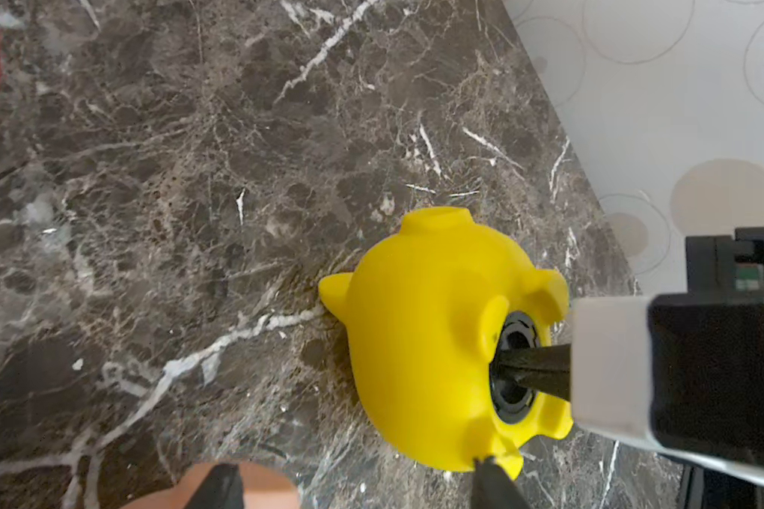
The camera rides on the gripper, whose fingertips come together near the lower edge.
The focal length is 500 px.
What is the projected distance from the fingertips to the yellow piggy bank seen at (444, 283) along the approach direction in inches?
4.6 inches
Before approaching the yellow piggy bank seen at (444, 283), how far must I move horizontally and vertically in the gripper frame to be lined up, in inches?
1.5 inches right, then 1.5 inches down
